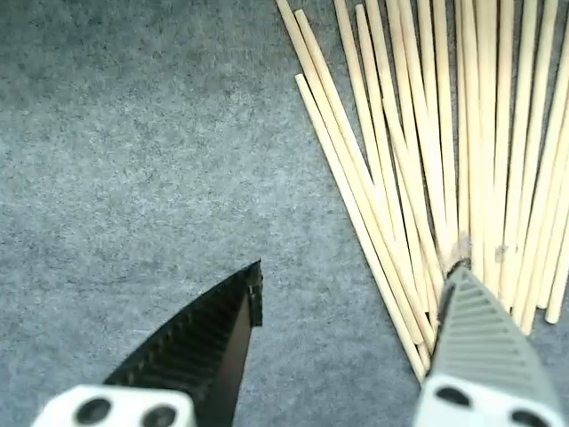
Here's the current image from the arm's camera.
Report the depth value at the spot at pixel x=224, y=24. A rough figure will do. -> 0.19 m
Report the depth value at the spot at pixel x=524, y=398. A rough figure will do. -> 0.07 m
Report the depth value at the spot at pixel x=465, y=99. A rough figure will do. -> 0.19 m
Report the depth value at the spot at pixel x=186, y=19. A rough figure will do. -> 0.19 m
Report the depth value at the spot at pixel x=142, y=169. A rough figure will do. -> 0.21 m
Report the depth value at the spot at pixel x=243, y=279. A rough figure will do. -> 0.13 m
